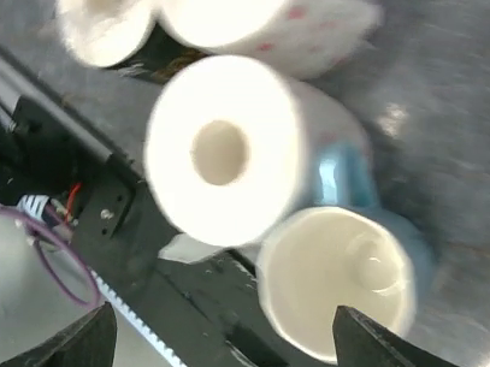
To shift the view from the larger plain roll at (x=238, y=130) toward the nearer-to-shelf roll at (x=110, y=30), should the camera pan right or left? left
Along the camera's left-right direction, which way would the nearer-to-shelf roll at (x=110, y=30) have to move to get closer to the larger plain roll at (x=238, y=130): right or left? right
